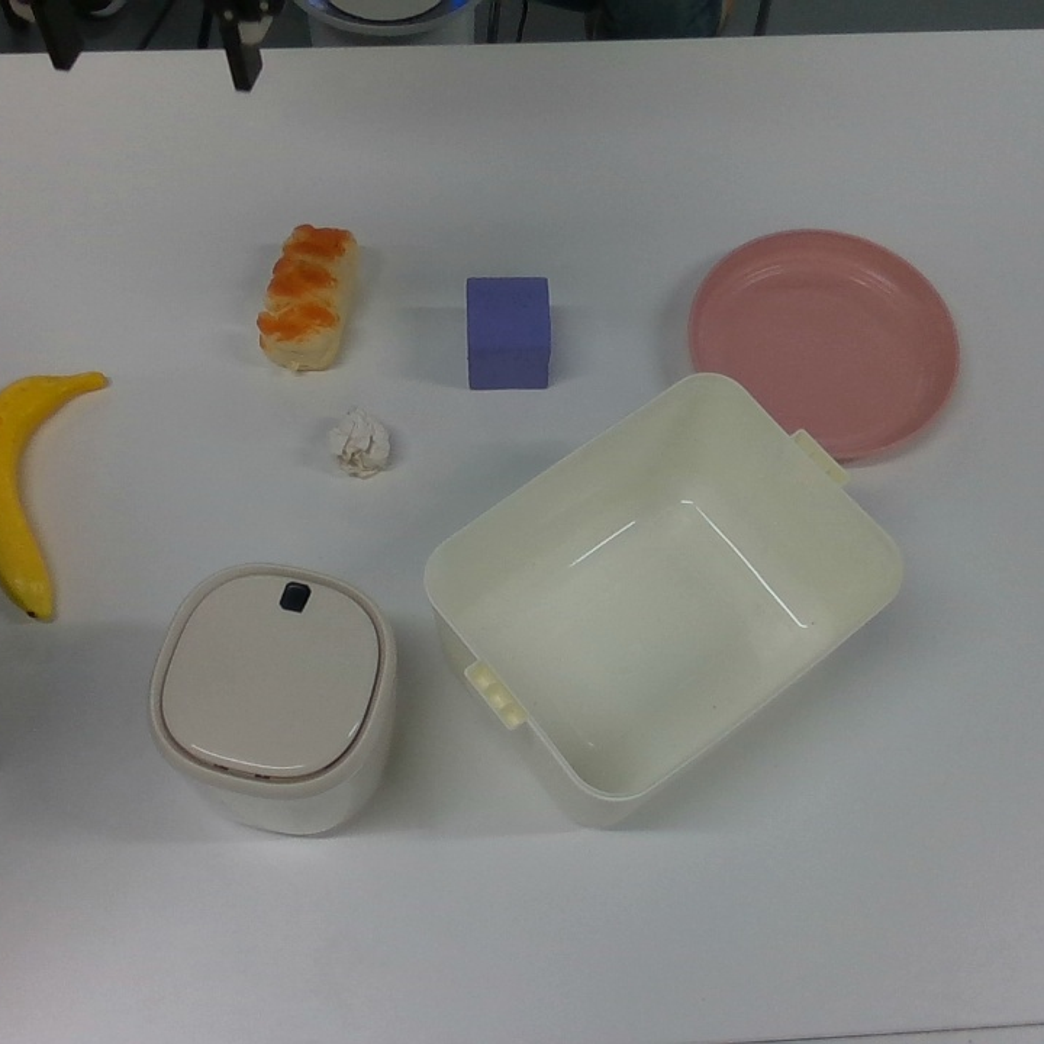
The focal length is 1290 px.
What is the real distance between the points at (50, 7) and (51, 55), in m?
0.023
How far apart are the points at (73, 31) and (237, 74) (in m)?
0.092
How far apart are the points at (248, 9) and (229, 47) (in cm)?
2.1
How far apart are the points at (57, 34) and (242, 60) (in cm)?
9.3
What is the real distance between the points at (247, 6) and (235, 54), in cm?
2.5
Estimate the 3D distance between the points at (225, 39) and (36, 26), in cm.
9.8
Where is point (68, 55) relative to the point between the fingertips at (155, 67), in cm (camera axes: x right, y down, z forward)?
-4.3, -0.7, 0.3
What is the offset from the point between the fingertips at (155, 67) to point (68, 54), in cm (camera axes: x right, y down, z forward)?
-4.3, -0.7, 0.3
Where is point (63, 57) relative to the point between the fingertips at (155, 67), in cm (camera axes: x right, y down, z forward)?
-4.4, -0.4, -0.3
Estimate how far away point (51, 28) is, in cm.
60.5
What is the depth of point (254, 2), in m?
0.563
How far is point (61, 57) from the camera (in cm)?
61.9
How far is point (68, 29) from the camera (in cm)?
62.0
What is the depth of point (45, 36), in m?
0.607
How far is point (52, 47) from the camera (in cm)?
61.1
